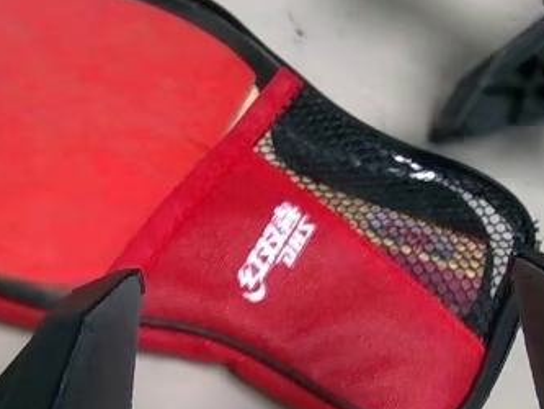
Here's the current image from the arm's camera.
Going straight from the surface at (417, 141) to the surface at (352, 247) covers 0.084 m.
The z-distance from the camera to the surface at (343, 185) is 0.248 m.
Relative to the camera, the surface at (352, 247) sits at a depth of 0.231 m.
The surface at (440, 293) and the surface at (79, 105) sit about 0.148 m from each other.
Measured from the camera, the surface at (417, 141) sits behind the surface at (440, 293) by 0.063 m.
The range from the camera to the surface at (79, 105) is 0.242 m.
The camera is separated from the surface at (502, 206) by 0.260 m.
